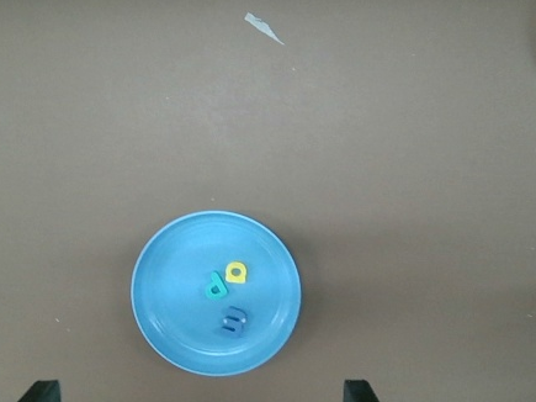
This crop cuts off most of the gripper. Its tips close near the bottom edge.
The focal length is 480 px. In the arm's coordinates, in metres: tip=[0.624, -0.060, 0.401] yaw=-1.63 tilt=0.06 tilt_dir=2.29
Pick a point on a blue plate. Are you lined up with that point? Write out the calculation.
Blue plate: pixel (212, 324)
Going straight down, the gripper lands at: (240, 219)
Error right in the picture: about -0.036 m
Error up in the picture: about -0.130 m
Picture right, in the arm's axes = (cos(yaw), sin(yaw)) = (cos(-1.63), sin(-1.63)) = (-0.059, -0.998)
Picture up, in the arm's axes = (-sin(yaw), cos(yaw)) = (0.998, -0.059)
Move = error right * picture right + error up * picture up = -0.036 * (-0.059, -0.998) + (-0.130) * (0.998, -0.059) = (-0.128, 0.044) m
Target = tip + move = (0.624, -0.060) + (-0.128, 0.044) = (0.496, -0.016) m
Distance to move = sqrt((-0.128)^2 + 0.044^2) = 0.135 m
Lined up (within 0.02 m)? 0.135 >= 0.02, so no
